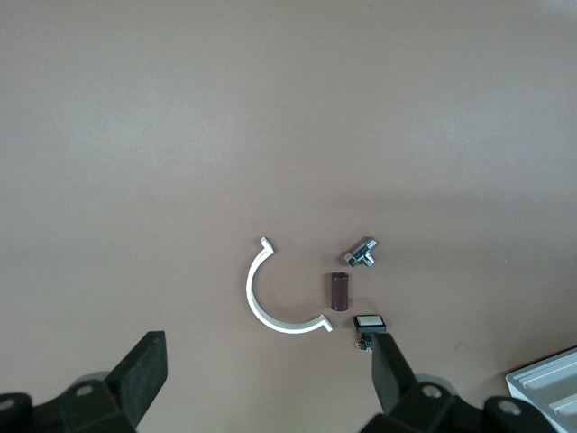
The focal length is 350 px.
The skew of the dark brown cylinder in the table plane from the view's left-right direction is 89°.
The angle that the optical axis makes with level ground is 81°.
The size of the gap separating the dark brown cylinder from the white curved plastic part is 1.8 centimetres.
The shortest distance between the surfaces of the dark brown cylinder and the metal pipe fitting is 1.8 centimetres.
